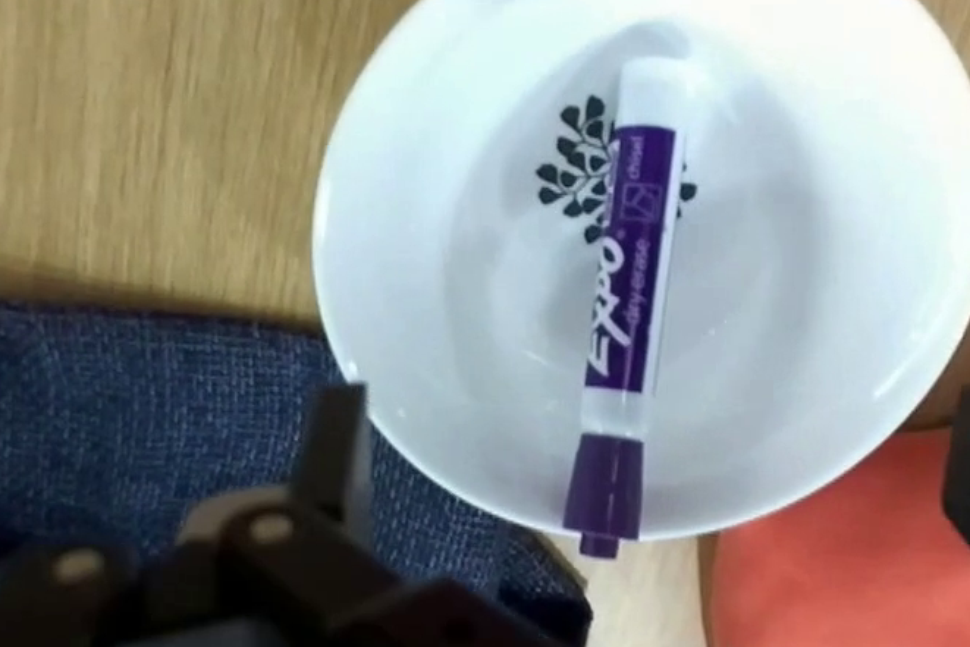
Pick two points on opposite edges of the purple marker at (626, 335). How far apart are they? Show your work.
Real size ≈ 11.6 cm
Endpoints: (596, 556), (664, 59)
Size in the image = √((664 − 596)² + (556 − 59)²) = 502 px
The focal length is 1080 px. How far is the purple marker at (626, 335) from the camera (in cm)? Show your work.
Distance from the camera = focal length × real size / size in the image = 1080 × 11.6 / 502 = 25.0 cm
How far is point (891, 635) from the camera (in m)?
0.291
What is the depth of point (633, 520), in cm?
24.1
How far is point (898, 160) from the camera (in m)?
0.243
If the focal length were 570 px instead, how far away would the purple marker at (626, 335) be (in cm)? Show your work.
Distance from the camera = focal length × real size / size in the image = 570 × 11.6 / 502 = 13.2 cm
